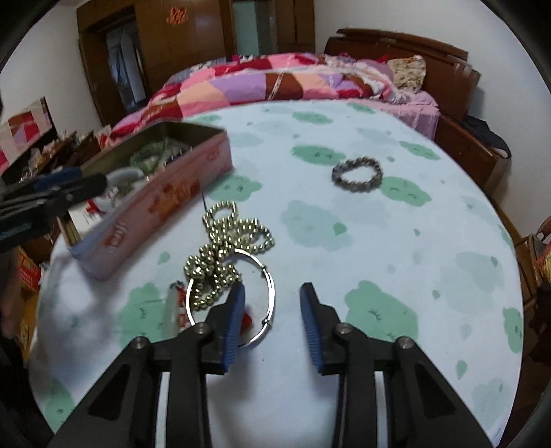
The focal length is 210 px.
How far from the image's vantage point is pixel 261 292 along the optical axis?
13.6 cm

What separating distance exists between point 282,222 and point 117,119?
400.8 centimetres

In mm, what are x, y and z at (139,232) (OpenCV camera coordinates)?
(-113, -3, 161)

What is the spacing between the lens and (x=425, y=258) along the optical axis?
5.41 inches

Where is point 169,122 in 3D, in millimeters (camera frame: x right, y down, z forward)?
(-147, -167, 254)

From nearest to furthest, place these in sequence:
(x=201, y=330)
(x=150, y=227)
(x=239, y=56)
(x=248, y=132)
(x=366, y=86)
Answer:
(x=201, y=330) < (x=150, y=227) < (x=248, y=132) < (x=366, y=86) < (x=239, y=56)

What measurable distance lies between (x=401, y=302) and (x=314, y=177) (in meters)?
0.15

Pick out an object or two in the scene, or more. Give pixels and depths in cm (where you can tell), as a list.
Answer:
- silver bangle (270, 293)
- table (395, 262): 14.1 cm

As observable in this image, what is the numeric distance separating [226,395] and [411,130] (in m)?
0.45

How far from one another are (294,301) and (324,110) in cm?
34.5

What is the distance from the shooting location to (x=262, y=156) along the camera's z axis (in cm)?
24.4

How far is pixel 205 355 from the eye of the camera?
6.1 centimetres

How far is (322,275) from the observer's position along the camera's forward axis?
0.14 metres

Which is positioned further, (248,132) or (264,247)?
(248,132)

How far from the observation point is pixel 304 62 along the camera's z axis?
0.98 m

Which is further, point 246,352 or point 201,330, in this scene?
point 246,352

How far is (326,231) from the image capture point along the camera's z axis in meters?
0.17

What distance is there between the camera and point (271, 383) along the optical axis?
9.8cm
